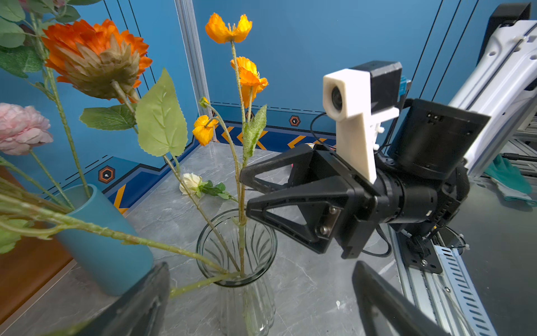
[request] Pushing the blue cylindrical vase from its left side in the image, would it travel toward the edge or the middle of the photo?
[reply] The middle
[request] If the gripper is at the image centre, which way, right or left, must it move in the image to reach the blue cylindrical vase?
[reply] Left
